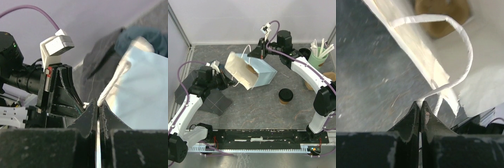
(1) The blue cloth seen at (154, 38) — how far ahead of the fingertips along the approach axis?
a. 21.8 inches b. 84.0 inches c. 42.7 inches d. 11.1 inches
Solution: d
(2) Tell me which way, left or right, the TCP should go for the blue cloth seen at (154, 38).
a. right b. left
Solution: a
